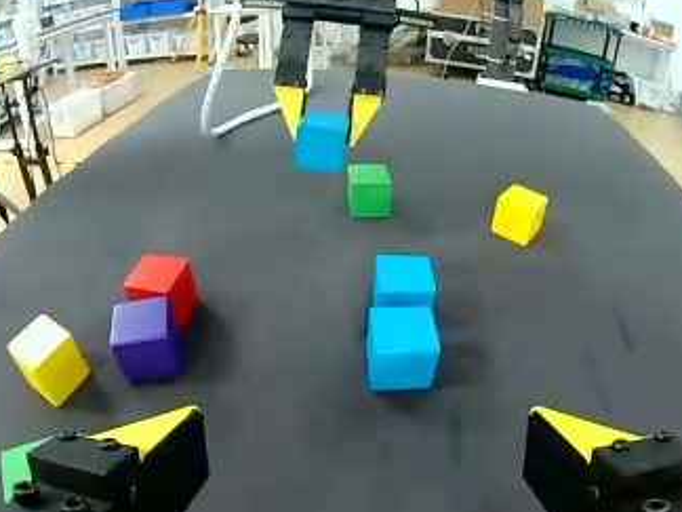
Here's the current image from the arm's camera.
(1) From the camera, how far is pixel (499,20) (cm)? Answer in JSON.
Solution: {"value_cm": 220.3}
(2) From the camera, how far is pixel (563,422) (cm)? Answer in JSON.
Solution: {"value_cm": 8.6}
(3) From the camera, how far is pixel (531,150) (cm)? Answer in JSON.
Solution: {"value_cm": 45.2}
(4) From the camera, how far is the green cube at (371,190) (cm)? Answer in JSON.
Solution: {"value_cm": 32.1}
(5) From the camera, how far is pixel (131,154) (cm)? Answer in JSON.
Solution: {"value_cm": 43.1}
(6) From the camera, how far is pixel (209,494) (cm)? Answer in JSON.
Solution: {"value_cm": 16.3}
